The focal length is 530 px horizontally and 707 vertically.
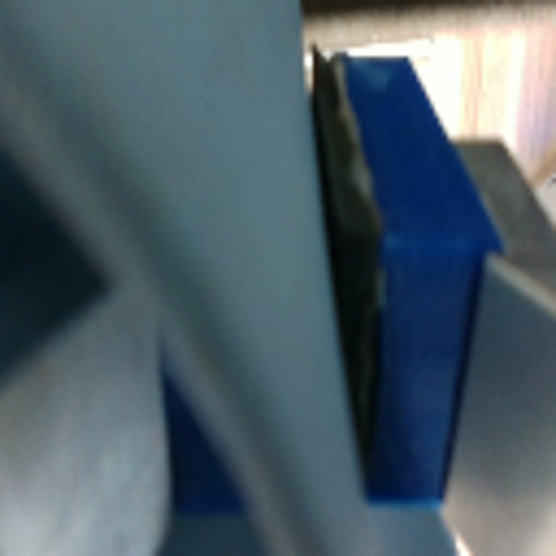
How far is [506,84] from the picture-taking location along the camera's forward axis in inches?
23.86

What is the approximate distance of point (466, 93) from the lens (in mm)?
608

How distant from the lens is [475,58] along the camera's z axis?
1.954 ft

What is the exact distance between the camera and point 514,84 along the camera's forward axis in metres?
0.606

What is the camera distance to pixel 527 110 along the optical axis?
2.025ft

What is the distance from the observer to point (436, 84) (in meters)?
0.602

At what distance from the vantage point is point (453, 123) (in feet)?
2.029

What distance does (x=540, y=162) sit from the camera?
0.639 meters

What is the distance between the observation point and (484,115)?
2.024 feet
